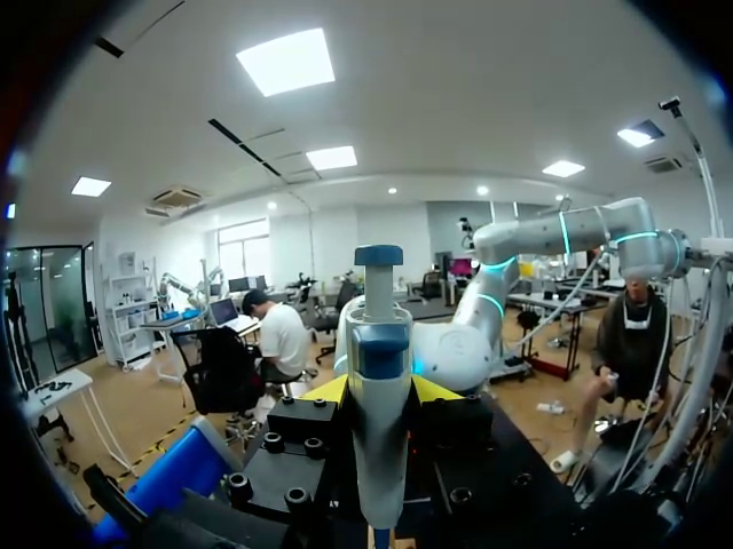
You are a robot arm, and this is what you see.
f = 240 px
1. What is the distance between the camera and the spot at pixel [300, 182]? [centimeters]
355.2 cm
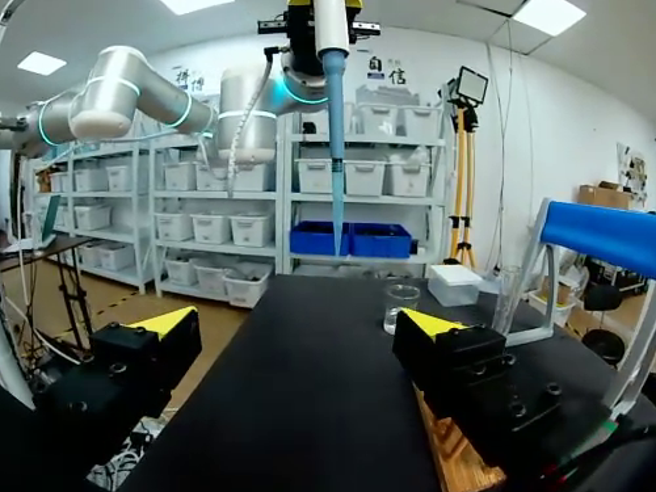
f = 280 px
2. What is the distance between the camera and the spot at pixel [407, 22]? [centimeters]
191.5 cm
